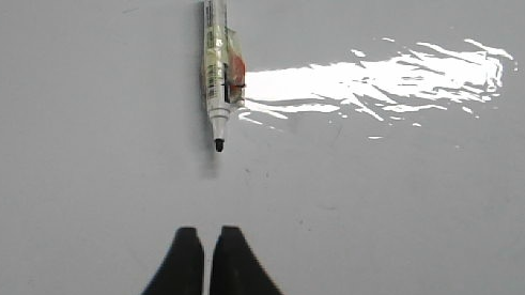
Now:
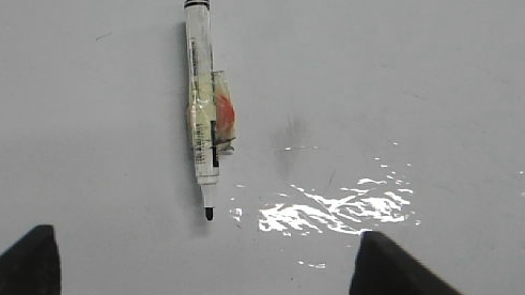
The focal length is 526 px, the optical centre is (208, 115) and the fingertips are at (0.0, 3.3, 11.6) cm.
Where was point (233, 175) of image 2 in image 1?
[245, 126]
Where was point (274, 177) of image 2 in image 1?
[285, 130]
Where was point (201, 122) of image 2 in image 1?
[214, 63]
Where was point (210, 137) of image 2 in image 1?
[222, 76]
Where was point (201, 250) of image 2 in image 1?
[210, 191]
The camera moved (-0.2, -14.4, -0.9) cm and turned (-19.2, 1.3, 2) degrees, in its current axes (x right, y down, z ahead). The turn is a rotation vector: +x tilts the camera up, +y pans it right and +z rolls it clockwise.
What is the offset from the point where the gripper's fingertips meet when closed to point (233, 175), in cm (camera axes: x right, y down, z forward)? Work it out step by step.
Same point in image 1: (245, 126)
Lens distortion: small
Without the rotation = (245, 126) rotated by (19.2, -1.3, -2) degrees = (232, -57)
Parallax in y = -57 - 175 = -232 px
Pixels from centre = -57 - 115 = -172 px
Depth = (focal length × move down - pixels from centre × move ahead) / parallax = (526 × (-14.4) - (-172) × (-0.9)) / (-232) = (-7574.4 - 154.8) / (-232) = -7729.2 / (-232) = 33.3 cm
Right of the camera = (x - centre x) × depth / focal length = (233 - 208) × 33.3 / 526 = 1.6 cm
Down from the camera = (y - centre y) × depth / focal length = (175 - 115) × 33.3 / 526 = 3.8 cm
From the fingertips = (right, down, depth) - fingertips = (1.6, 3.8, 33.3) - (0.0, 3.3, 11.6) = (1.6, 0.5, 21.7) cm
Would the fingertips close on that exact spot? no
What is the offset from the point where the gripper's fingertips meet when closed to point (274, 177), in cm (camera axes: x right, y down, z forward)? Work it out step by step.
Same point in image 1: (285, 130)
Lens distortion: small
Without the rotation = (285, 130) rotated by (19.2, -1.3, -2) degrees = (274, -54)
Parallax in y = -54 - 177 = -231 px
Pixels from centre = -54 - 115 = -169 px
Depth = (focal length × move down - pixels from centre × move ahead) / parallax = (526 × (-14.4) - (-169) × (-0.9)) / (-231) = (-7574.4 - 152.1) / (-231) = -7726.5 / (-231) = 33.4 cm
Right of the camera = (x - centre x) × depth / focal length = (274 - 208) × 33.4 / 526 = 4.2 cm
Down from the camera = (y - centre y) × depth / focal length = (177 - 115) × 33.4 / 526 = 3.9 cm
From the fingertips = (right, down, depth) - fingertips = (4.2, 3.9, 33.4) - (0.0, 3.3, 11.6) = (4.2, 0.6, 21.8) cm
Would the fingertips close on that exact spot? no
